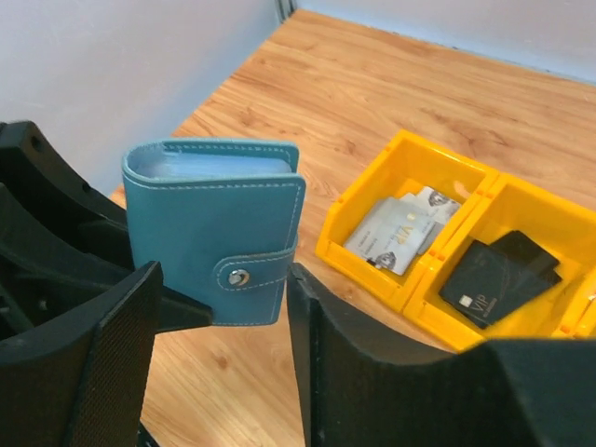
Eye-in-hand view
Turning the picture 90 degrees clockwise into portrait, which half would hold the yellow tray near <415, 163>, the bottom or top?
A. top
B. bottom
B.
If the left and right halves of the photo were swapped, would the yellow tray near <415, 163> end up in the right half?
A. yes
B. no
B.
